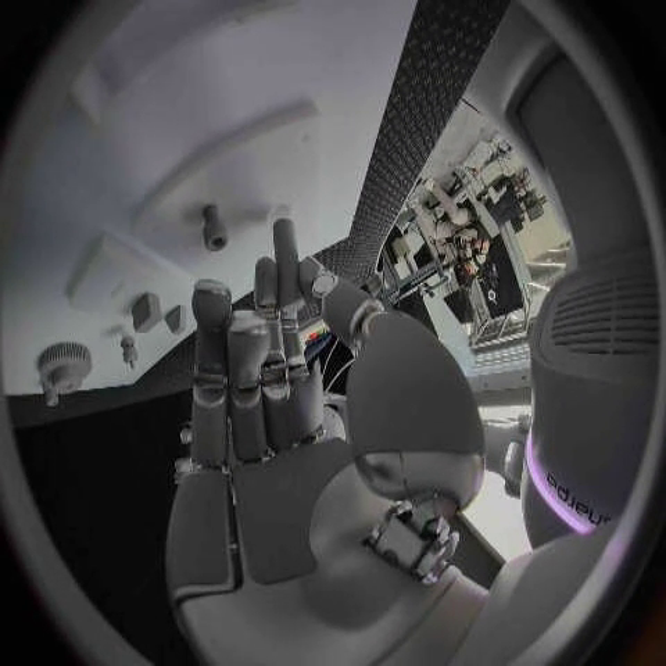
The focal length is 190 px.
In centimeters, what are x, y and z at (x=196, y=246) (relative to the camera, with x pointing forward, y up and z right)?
(10.7, 4.8, -9.4)

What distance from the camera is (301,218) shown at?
15.6 cm

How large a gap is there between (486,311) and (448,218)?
54.13 inches

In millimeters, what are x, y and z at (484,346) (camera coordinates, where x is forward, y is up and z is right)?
(2457, -203, 2623)

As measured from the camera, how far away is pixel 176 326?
0.135m

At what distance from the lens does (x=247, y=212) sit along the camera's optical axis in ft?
0.373

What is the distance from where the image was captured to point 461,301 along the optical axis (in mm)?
2558

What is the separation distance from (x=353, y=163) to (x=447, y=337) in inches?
140.27

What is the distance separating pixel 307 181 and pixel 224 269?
97mm

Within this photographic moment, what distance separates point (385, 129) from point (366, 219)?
0.123m

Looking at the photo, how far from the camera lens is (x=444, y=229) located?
200.9 cm

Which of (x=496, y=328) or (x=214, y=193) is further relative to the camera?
(x=496, y=328)

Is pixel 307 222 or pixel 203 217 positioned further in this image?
pixel 307 222

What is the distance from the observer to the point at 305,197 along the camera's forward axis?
136 millimetres

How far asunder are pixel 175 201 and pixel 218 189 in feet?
0.084

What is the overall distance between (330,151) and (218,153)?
7.6 cm

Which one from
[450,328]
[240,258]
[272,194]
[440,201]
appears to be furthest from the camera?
[450,328]

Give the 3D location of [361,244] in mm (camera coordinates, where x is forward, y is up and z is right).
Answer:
(296, 116, 56)

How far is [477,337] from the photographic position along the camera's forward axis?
254.8cm

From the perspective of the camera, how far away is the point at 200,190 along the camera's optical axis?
0.077 metres

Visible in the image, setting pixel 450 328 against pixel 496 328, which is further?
pixel 450 328

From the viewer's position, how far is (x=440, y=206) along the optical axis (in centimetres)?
203.7

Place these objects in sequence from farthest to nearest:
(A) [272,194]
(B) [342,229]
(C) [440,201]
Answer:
(C) [440,201] → (B) [342,229] → (A) [272,194]
